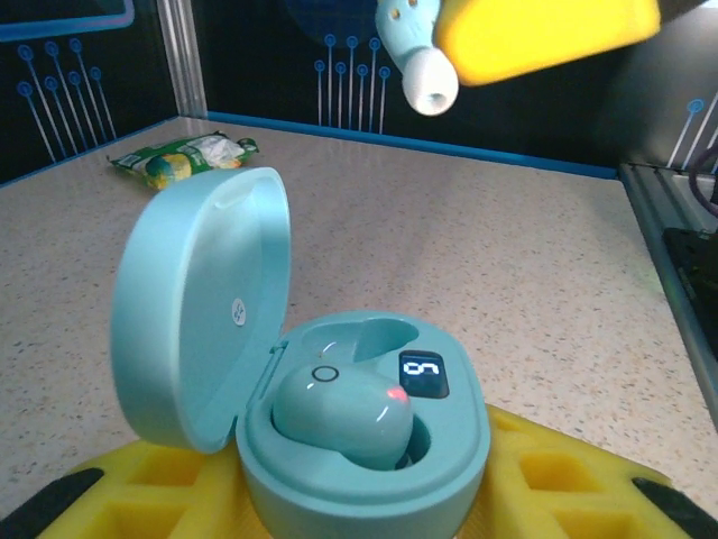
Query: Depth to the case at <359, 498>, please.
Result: Around 53 millimetres
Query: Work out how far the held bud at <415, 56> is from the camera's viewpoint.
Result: Around 88 millimetres
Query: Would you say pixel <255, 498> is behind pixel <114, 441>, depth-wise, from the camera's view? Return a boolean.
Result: False
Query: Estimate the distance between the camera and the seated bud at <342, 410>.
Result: Around 60 millimetres
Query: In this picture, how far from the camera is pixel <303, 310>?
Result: Around 340 millimetres
